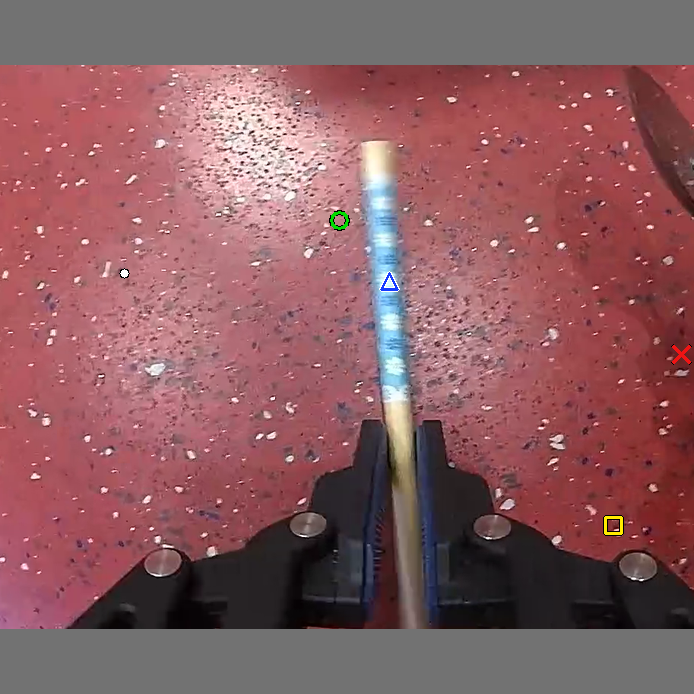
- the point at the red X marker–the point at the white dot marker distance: 190 millimeters
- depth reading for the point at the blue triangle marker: 134 millimeters
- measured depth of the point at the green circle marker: 145 millimeters
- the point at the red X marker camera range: 126 millimeters
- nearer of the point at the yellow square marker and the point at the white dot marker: the point at the yellow square marker
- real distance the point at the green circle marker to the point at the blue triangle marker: 28 millimeters
